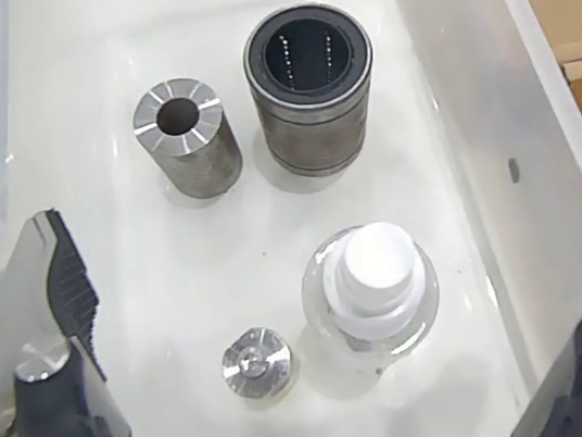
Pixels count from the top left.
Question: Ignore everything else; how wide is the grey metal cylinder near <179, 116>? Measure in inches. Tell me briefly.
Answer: The grey metal cylinder near <179, 116> is roughly 1.4 in across.

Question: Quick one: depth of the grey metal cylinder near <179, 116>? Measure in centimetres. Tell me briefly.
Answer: The z-distance from the camera to the grey metal cylinder near <179, 116> is 22.6 cm.

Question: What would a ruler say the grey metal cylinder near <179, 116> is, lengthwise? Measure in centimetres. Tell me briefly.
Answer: Judging from the image, the grey metal cylinder near <179, 116> is about 5.8 cm long.

